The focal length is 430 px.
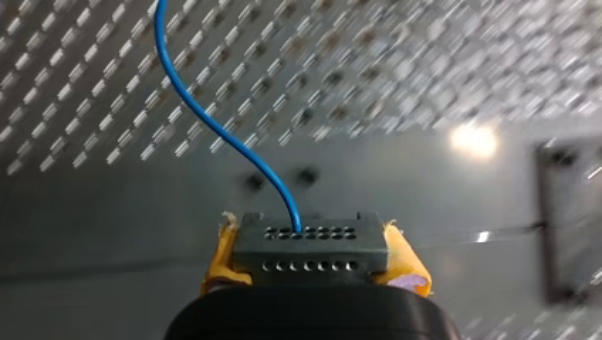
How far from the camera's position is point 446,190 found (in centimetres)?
24.1

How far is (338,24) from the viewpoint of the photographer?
0.232 meters

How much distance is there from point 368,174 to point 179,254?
0.119 meters

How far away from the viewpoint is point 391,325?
75mm

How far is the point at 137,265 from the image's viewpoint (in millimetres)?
253

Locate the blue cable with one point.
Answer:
(213, 122)

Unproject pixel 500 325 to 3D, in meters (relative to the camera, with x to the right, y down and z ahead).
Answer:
(0.115, 0.084, 0.251)

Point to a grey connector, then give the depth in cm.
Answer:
[310, 244], 11.2 cm

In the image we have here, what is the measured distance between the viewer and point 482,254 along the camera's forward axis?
245mm

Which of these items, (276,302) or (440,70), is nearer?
(276,302)

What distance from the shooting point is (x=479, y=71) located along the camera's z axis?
23.3 centimetres

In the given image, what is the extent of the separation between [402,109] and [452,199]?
0.058 metres

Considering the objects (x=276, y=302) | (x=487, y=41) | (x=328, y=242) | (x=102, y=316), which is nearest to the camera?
(x=276, y=302)

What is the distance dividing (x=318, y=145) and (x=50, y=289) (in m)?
0.182

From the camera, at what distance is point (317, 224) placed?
12.1 centimetres

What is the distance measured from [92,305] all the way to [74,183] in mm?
74

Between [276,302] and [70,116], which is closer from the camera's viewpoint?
[276,302]

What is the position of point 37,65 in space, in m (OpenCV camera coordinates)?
(-0.148, -0.065, 0.239)

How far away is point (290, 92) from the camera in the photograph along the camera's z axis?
0.779ft
